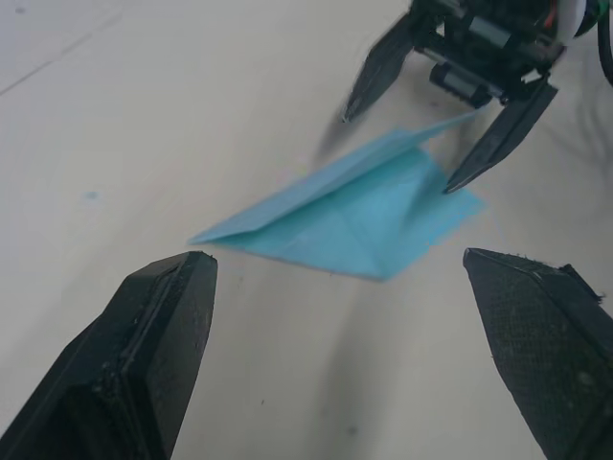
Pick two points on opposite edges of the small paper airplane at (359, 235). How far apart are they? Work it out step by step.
Physical size ≈ 7.1 cm
Edge pixels: (324, 168), (383, 280)
Apparent size = √((383 - 324)² + (280 - 168)²) = 127 px
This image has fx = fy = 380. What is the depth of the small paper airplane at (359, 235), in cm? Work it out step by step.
Distance = focal length × physical size / apparent size = 380 × 7.1 / 127 = 21.2 cm
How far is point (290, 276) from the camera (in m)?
0.192
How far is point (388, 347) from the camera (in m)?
0.173
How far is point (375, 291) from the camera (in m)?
0.188
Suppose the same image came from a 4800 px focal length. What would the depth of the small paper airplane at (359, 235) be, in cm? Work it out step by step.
Distance = focal length × physical size / apparent size = 4800 × 7.1 / 127 = 268.3 cm
